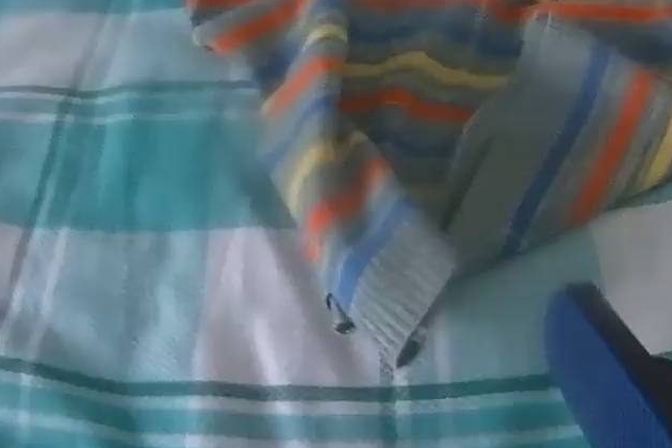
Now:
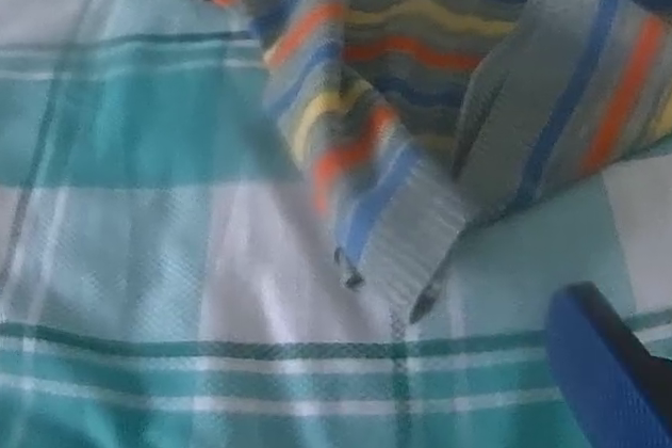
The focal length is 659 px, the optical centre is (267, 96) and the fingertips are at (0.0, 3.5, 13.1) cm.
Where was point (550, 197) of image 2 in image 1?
[537, 247]
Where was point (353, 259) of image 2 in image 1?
[343, 305]
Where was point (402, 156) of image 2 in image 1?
[393, 207]
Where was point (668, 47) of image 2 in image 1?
[657, 100]
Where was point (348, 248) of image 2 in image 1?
[339, 294]
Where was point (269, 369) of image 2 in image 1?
[260, 410]
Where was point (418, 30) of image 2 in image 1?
[412, 83]
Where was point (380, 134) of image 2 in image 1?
[373, 185]
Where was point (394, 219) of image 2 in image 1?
[384, 267]
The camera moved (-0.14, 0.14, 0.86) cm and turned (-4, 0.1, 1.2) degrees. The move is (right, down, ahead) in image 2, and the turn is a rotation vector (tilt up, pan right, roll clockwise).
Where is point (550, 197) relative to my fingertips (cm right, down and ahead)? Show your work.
Same point in image 1: (537, 247)
Lens distortion: too large to triangulate
Depth by eye: about 25.0 cm
Right of the camera: about 11.6 cm
Down from the camera: about 4.1 cm
Offset = (right, down, depth) - fingertips = (11.6, 4.1, 25.0) - (0.0, 3.5, 13.1) = (11.6, 0.6, 11.9) cm
Between the fingers? no
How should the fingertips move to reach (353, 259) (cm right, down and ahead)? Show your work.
Same point in image 1: (343, 305)
Lens distortion: small
With the camera's turn undone = (343, 305) rotated by (4, -0.1, -1.2) degrees = (344, 254)
Parallax in x = 344 - 353 = -9 px, too small to triangulate
Depth by eye: about 22.3 cm
Right of the camera: about 3.0 cm
Down from the camera: about 5.7 cm
Offset = (right, down, depth) - fingertips = (3.0, 5.7, 22.3) - (0.0, 3.5, 13.1) = (3.0, 2.2, 9.2) cm
Between the fingers? no
